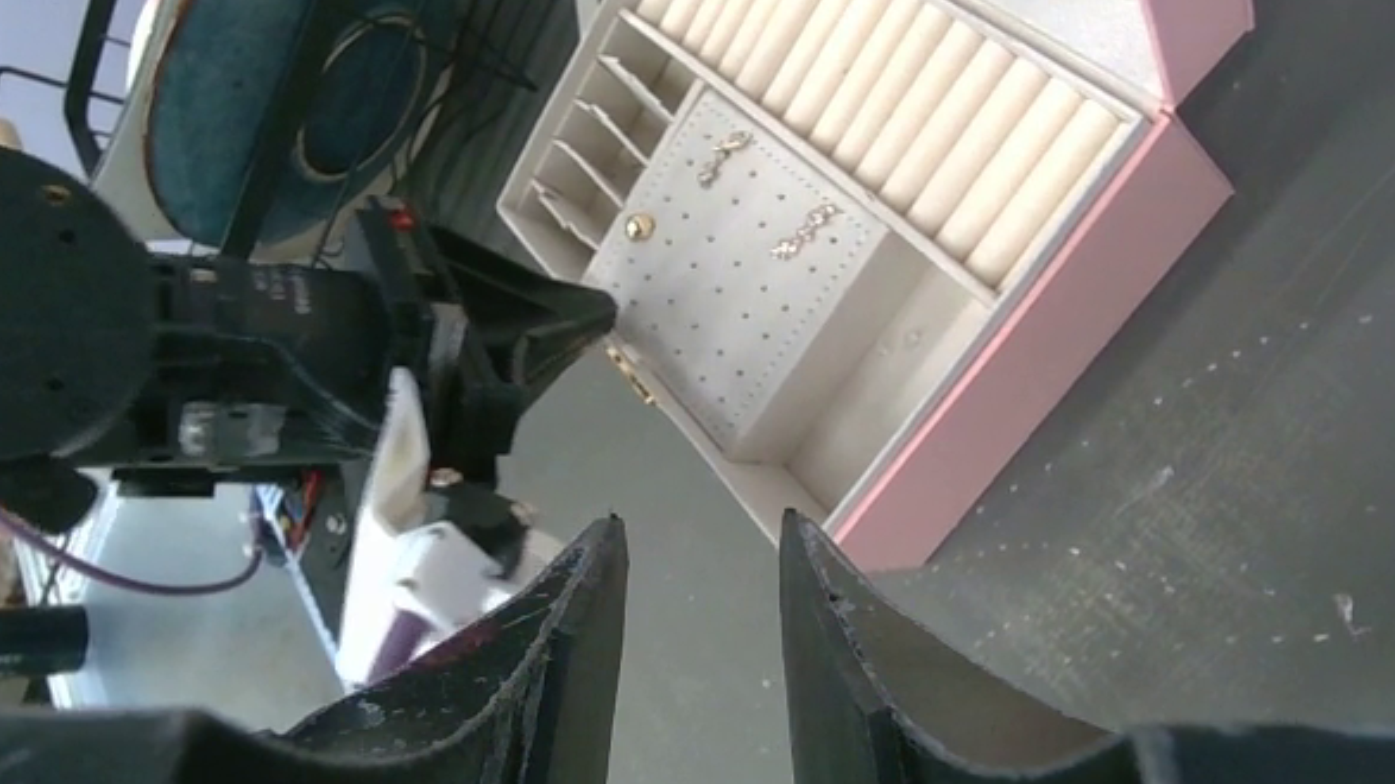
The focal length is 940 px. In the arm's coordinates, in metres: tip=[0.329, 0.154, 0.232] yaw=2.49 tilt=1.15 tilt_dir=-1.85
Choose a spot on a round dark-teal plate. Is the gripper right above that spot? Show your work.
Round dark-teal plate: pixel (274, 24)
Where the gripper would land: (1106, 544)
Offset right in the picture ≈ -0.278 m
Offset up in the picture ≈ 0.214 m
Picture right, in the arm's axes = (cos(yaw), sin(yaw)) = (cos(2.49), sin(2.49)) = (-0.795, 0.606)
Picture up, in the arm's axes = (-sin(yaw), cos(yaw)) = (-0.606, -0.795)
Move = offset right * picture right + offset up * picture up = -0.278 * (-0.795, 0.606) + 0.214 * (-0.606, -0.795) = (0.091, -0.339) m
New position = tip + move = (0.329, 0.154) + (0.091, -0.339) = (0.420, -0.185) m
Distance to move = sqrt(0.091^2 + (-0.339)^2) = 0.351 m
Lined up (within 0.02 m)? 0.351 >= 0.02, so no
